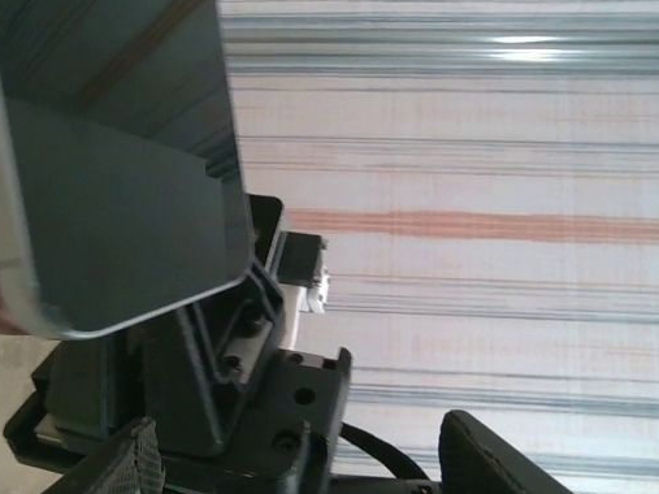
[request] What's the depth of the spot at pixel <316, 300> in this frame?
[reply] roughly 23.0cm
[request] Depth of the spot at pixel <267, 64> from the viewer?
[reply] roughly 73.4cm
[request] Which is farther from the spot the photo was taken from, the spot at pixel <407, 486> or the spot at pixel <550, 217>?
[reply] the spot at pixel <550, 217>
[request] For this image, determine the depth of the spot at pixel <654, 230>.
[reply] roughly 69.3cm
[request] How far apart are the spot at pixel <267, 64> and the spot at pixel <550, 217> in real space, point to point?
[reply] roughly 44.6cm
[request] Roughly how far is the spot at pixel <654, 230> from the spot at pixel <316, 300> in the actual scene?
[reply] roughly 63.4cm
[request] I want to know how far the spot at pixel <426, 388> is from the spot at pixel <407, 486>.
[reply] roughly 45.6cm
